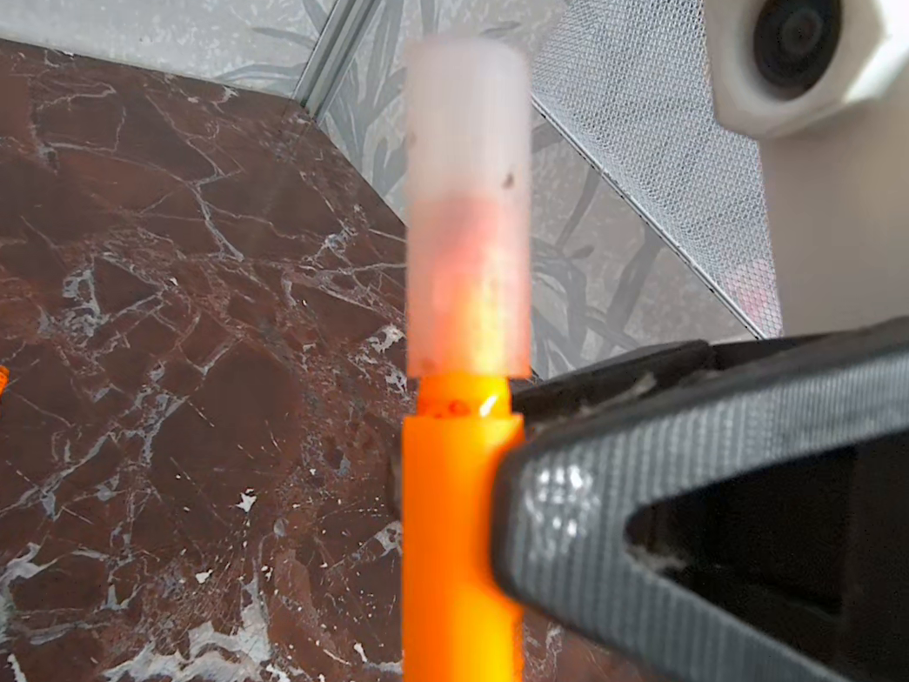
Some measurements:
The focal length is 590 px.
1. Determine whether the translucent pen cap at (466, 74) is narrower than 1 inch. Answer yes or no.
Yes
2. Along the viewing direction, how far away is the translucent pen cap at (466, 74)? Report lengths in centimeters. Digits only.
6.1
